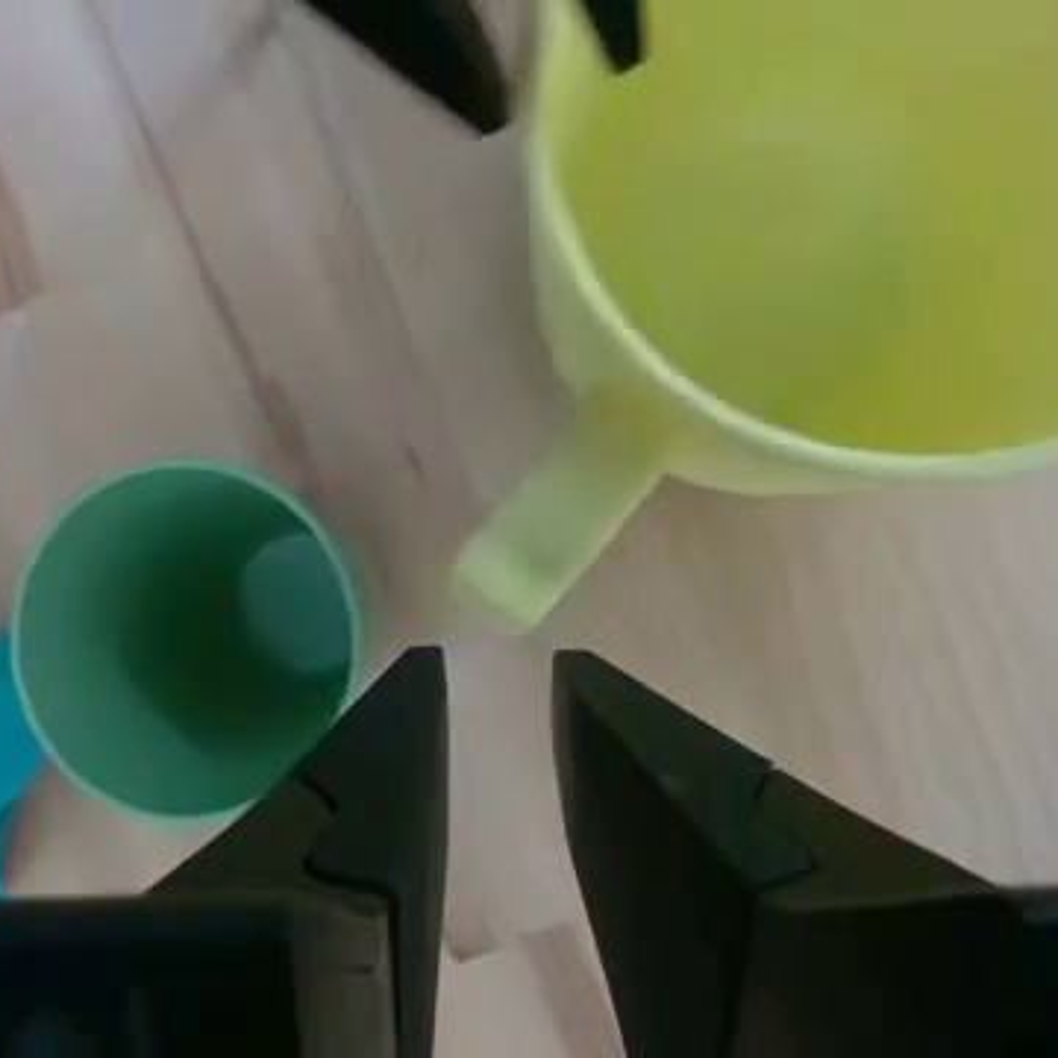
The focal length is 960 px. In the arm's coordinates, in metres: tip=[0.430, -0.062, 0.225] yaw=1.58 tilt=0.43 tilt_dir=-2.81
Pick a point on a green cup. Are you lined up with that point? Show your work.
Green cup: at (183, 627)
Spot straight below the gripper: (557, 615)
Offset right in the picture ≈ -0.121 m
Offset up in the picture ≈ -0.003 m
Picture right, in the arm's axes = (cos(yaw), sin(yaw)) = (cos(1.58), sin(1.58)) = (-0.009, 1.000)
Picture up, in the arm's axes = (-sin(yaw), cos(yaw)) = (-1.000, -0.009)
Move = offset right * picture right + offset up * picture up = -0.121 * (-0.009, 1.000) + (-0.003) * (-1.000, -0.009) = (0.004, -0.121) m
Goal = tip + move = (0.430, -0.062) + (0.004, -0.121) = (0.434, -0.183) m
Length of the move = sqrt(0.004^2 + (-0.121)^2) = 0.121 m
Lined up (within 0.02 m)? 0.121 >= 0.02, so no
